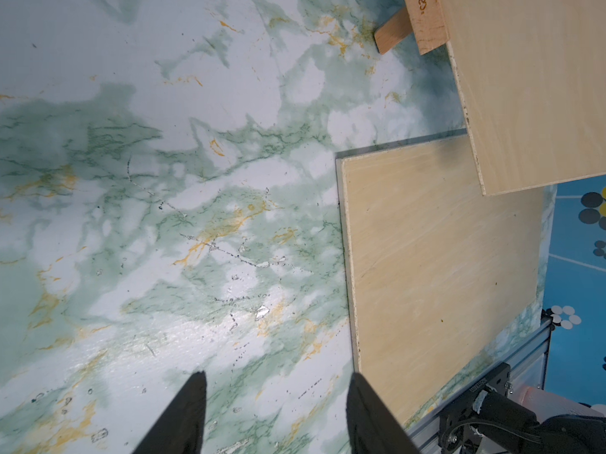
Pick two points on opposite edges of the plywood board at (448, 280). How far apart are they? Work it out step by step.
Actual size ~ 30.1 cm
Edge pixels: (436, 141), (456, 373)
Apparent size = sqrt((456 - 436)**2 + (373 - 141)**2) = 233 px
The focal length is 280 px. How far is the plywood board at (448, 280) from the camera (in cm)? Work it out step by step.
Depth = focal length * actual size / apparent size = 280 * 30.1 / 233 = 36.2 cm
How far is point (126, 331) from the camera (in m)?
0.171
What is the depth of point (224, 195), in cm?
19.2
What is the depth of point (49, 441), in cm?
15.8
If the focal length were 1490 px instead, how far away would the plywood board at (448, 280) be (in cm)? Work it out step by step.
Depth = focal length * actual size / apparent size = 1490 * 30.1 / 233 = 192.5 cm
